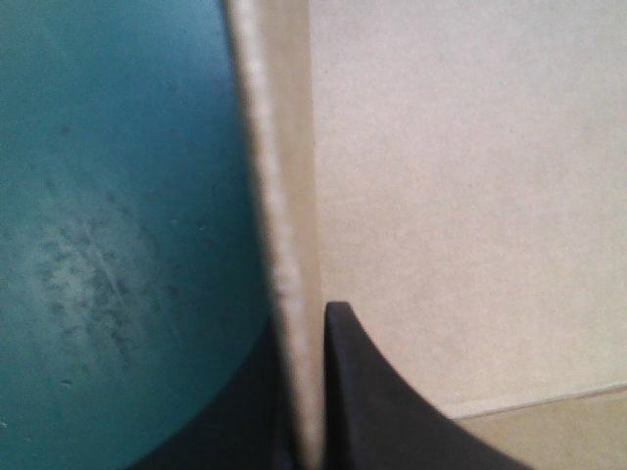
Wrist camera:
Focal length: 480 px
(1) Please verify whether the lens is less than 25 centimetres from the surface at (230, 228). Reply YES or NO.
Solution: YES
(2) The surface at (154, 255) — depth?
Solution: 17.5 centimetres
(3) In this picture, how far from the camera is the surface at (557, 36)?
Solution: 16.6 centimetres
(4) The surface at (61, 318) — depth?
Solution: 17.8 centimetres
(5) Compute the depth of the surface at (62, 306) in camera coordinates.
Solution: 17.7 centimetres
(6) Camera-to-surface at (57, 320) range?
Solution: 17.8 centimetres
